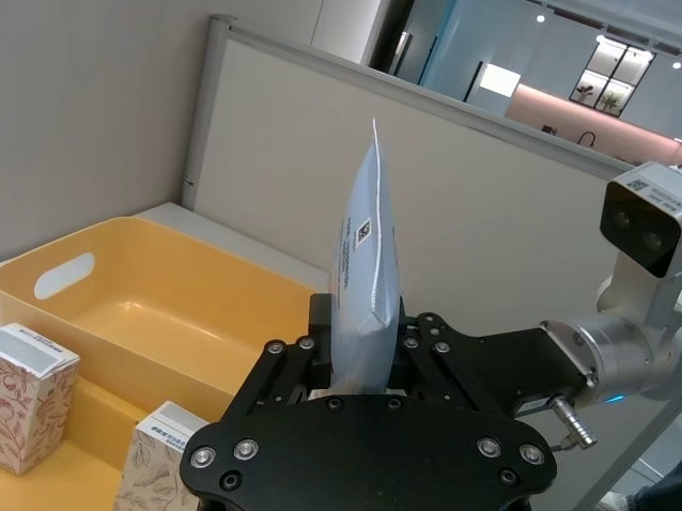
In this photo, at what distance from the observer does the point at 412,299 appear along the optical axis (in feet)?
2.383

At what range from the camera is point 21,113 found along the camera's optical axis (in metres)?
0.454

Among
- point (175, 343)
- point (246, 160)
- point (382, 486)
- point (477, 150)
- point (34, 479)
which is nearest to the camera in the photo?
point (382, 486)

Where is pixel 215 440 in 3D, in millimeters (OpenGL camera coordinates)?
(-34, -51, -114)

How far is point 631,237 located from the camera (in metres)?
0.207

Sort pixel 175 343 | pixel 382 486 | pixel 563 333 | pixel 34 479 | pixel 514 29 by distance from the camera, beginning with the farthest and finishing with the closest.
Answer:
pixel 514 29 > pixel 175 343 > pixel 34 479 > pixel 563 333 > pixel 382 486

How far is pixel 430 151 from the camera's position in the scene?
646 millimetres

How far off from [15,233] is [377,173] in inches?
22.36

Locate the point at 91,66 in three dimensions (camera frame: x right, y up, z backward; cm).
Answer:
(-30.1, 22.7, -50.2)

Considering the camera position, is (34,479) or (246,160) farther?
(246,160)

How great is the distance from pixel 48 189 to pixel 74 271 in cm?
17.1

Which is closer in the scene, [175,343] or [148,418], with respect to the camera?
[148,418]

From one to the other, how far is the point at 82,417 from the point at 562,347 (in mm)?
369

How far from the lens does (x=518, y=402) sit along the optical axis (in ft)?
0.710

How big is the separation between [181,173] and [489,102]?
3080 millimetres

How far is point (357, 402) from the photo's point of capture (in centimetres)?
12.9

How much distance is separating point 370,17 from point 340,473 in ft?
4.979

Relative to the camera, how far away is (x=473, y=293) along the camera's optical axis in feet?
2.267

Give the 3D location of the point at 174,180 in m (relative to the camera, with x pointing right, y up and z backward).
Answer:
(-0.315, 0.143, -0.794)

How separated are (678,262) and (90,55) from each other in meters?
0.594

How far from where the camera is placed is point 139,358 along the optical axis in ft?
1.045

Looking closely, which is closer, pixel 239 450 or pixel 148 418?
pixel 239 450

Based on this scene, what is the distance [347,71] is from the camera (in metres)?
0.641
